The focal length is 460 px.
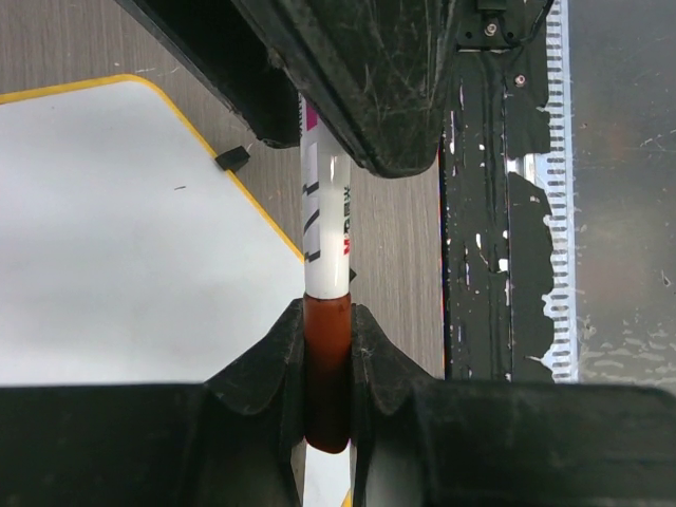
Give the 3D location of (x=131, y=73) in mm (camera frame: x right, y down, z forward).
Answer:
(-185, -161, 405)

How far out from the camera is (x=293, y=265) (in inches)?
15.17

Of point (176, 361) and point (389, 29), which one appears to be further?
point (176, 361)

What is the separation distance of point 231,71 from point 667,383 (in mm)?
533

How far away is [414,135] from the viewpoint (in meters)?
0.075

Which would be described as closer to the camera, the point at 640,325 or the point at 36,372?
the point at 36,372

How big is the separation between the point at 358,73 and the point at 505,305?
41.5 centimetres

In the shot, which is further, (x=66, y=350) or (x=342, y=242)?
(x=66, y=350)

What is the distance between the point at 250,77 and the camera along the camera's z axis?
98 millimetres

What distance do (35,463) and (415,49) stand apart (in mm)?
68

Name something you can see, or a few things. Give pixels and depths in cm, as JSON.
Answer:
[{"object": "marker", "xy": [325, 238], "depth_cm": 9.5}]

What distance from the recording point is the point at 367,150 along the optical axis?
2.89 inches

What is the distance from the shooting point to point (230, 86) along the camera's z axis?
96mm

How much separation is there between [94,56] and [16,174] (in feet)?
0.623

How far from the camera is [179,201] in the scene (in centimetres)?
33.7

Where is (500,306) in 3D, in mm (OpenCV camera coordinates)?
(156, 51, 440)

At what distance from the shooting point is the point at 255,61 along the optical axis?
9.7 cm

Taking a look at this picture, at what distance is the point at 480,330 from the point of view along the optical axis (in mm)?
439
